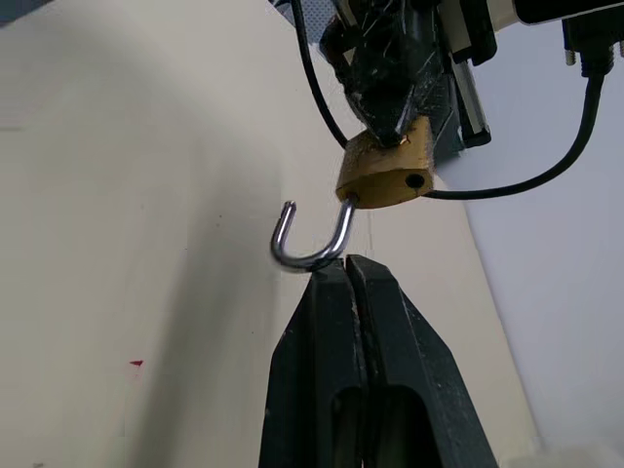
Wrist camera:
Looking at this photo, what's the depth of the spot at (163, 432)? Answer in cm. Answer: 18.5
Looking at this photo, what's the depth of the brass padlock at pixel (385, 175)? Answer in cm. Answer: 10.7
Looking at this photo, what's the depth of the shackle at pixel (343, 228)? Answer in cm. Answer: 10.4
